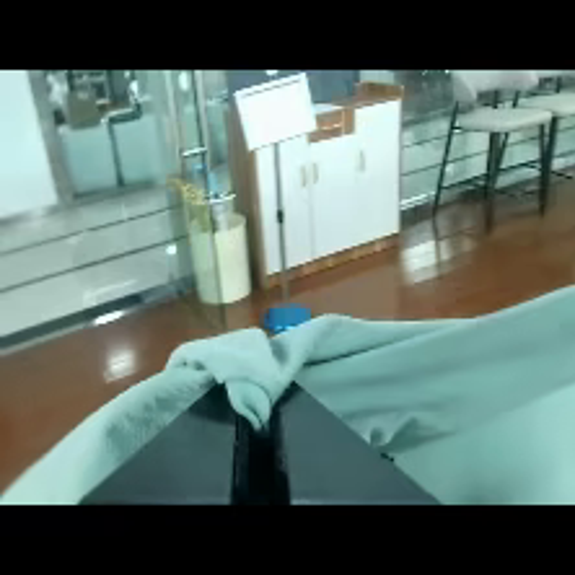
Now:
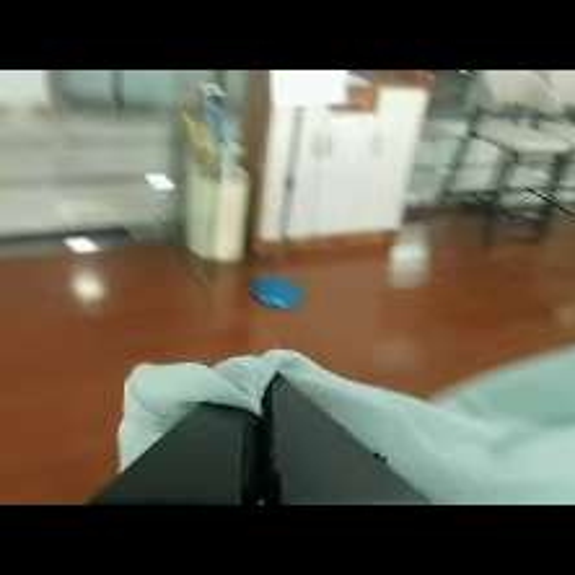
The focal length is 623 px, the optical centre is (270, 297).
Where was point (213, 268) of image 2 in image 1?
[222, 311]
